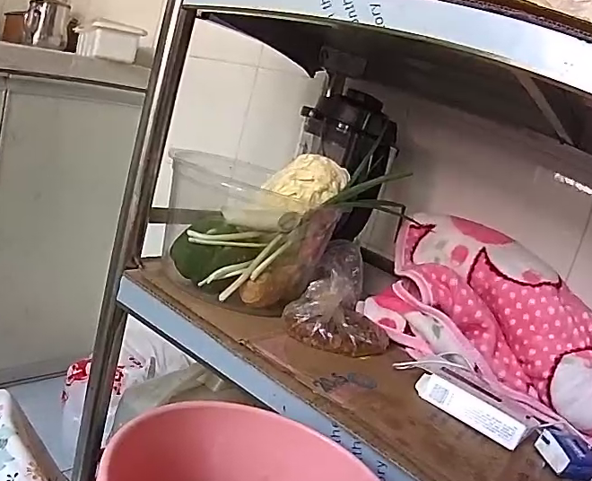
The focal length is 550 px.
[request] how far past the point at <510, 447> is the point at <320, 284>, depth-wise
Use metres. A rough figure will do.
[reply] About 0.16 metres.
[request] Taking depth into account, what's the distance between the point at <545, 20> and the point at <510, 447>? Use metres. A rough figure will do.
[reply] I'd say 0.40 metres.
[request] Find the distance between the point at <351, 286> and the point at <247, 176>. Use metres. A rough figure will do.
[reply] Just about 0.22 metres.
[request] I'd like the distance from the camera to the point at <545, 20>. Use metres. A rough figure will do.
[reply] That's 0.40 metres.
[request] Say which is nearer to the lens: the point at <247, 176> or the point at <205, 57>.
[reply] The closer one is the point at <247, 176>.
